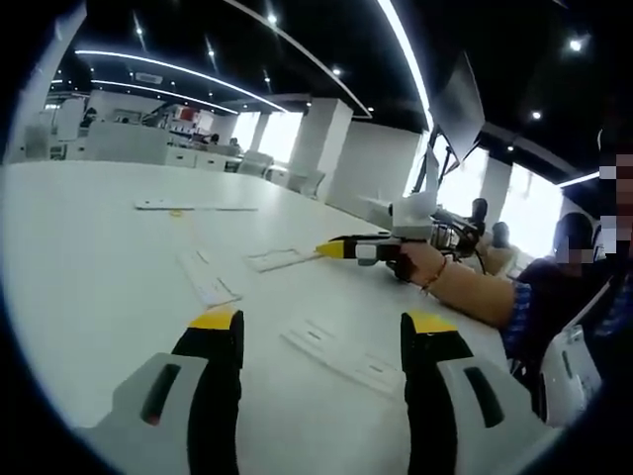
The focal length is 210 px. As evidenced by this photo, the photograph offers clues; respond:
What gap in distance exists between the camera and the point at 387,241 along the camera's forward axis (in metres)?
0.324

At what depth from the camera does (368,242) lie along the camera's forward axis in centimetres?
32.8

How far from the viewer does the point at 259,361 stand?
0.132 metres

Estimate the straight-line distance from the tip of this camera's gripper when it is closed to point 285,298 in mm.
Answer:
115

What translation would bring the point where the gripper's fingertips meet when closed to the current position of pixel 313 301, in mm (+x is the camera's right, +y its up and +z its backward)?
(-9, -30, -117)

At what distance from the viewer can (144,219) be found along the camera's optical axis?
0.280 metres

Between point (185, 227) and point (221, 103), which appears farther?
point (221, 103)

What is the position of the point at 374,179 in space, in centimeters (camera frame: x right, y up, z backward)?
(114.7, 119.4, -443.4)

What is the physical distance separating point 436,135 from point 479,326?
0.851 metres

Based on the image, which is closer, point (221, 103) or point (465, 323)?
point (465, 323)

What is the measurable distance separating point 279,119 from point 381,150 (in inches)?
123.22

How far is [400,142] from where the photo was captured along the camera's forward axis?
4.093 metres

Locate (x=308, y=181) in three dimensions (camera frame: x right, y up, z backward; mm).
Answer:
(-238, 860, -3388)

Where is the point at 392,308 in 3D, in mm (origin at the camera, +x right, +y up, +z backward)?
(100, -107, -275)

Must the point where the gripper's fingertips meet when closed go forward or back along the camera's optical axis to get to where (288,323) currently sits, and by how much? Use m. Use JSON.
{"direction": "forward", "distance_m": 0.064}

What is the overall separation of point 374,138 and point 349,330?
4908 mm

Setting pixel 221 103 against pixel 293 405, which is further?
pixel 221 103

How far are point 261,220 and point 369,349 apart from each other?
1.394 ft

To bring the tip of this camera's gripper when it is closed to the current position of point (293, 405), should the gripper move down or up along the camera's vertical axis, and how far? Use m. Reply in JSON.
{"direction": "down", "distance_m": 0.062}

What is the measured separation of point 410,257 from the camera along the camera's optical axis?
0.319 meters

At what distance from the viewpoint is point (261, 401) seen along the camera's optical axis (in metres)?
0.098

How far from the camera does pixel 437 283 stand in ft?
0.994

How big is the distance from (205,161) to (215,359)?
277.1cm

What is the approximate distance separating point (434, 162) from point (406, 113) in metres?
3.526

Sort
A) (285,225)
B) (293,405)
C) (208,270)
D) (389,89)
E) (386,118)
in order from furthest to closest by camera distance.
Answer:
(386,118) > (389,89) > (285,225) > (208,270) > (293,405)

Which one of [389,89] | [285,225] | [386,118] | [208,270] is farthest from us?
[386,118]

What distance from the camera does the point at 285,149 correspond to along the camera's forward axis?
5.326 m
